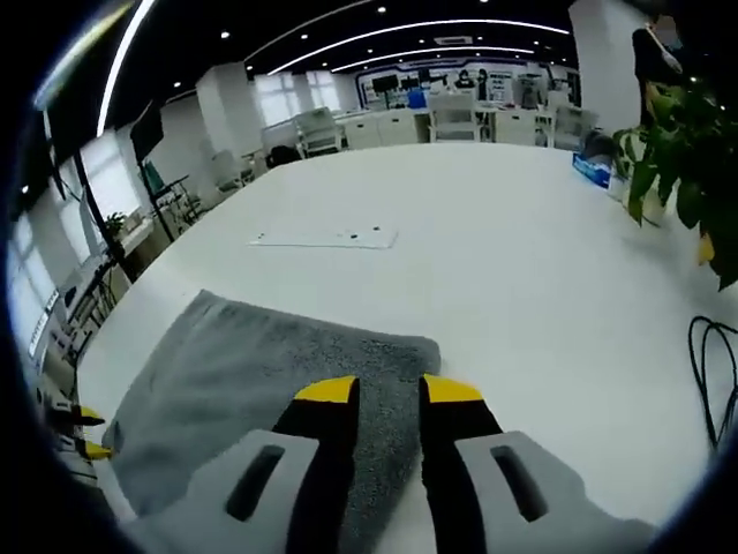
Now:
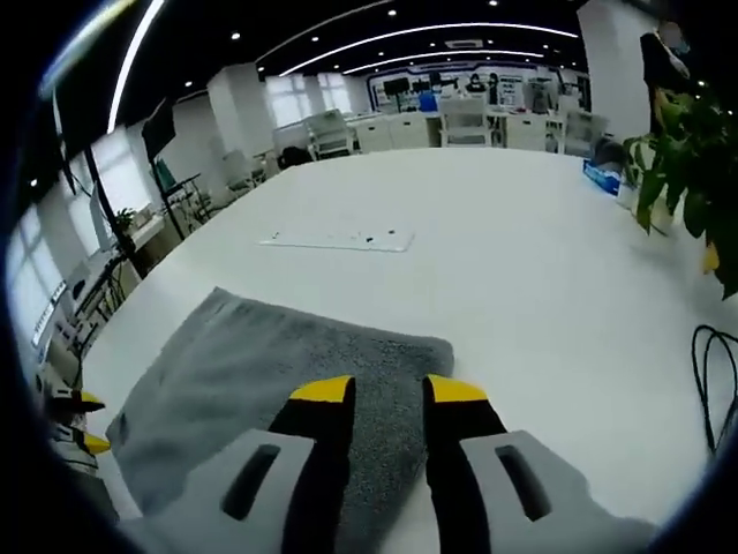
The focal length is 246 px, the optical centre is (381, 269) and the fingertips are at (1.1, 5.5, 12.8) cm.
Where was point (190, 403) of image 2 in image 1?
[183, 407]
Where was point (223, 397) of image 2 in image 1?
[214, 401]
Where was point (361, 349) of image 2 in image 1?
[345, 350]
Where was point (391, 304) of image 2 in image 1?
[376, 302]
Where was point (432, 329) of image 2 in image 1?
[418, 328]
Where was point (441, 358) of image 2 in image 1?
[428, 358]
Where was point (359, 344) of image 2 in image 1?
[343, 345]
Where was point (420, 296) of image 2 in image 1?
[405, 293]
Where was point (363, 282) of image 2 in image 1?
[348, 280]
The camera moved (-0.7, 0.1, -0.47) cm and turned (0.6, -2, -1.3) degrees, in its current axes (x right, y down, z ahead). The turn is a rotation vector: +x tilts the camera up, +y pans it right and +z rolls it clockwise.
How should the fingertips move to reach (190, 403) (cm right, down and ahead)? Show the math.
Match in image 1: (183, 407)
Lens distortion: too large to triangulate
Depth by eye: about 17.3 cm
Right of the camera: about -20.5 cm
Down from the camera: about 14.4 cm
Offset = (right, down, depth) - fingertips = (-20.5, 14.4, 17.3) - (1.1, 5.5, 12.8) = (-21.6, 8.9, 4.5) cm
Between the fingers? no
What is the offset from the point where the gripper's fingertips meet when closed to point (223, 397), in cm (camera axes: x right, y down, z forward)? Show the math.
Match in image 1: (214, 401)
Lens distortion: too large to triangulate
Depth by eye: about 18.0 cm
Right of the camera: about -15.7 cm
Down from the camera: about 12.6 cm
Offset = (right, down, depth) - fingertips = (-15.7, 12.6, 18.0) - (1.1, 5.5, 12.8) = (-16.8, 7.1, 5.2) cm
Between the fingers? no
